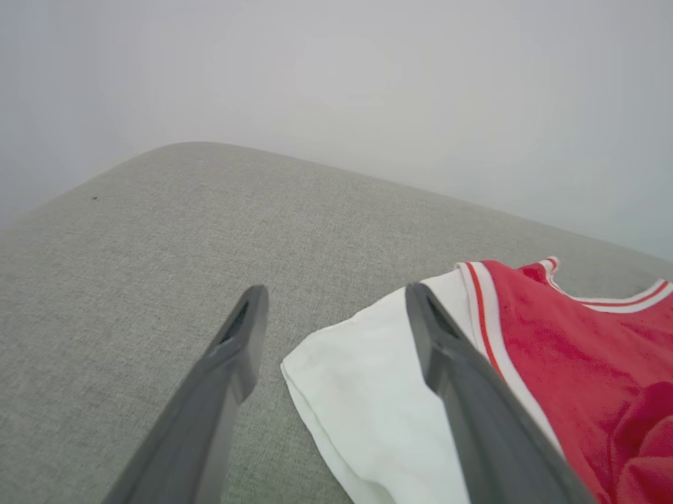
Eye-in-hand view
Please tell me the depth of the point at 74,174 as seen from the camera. Roughly 72.5 cm.
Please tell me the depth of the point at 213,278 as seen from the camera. Roughly 23.6 cm.
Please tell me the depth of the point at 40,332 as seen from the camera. Roughly 19.0 cm.
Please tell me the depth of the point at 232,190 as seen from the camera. Roughly 33.8 cm.
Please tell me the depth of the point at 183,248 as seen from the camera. Roughly 25.8 cm.
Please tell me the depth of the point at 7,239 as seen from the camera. Roughly 25.3 cm.
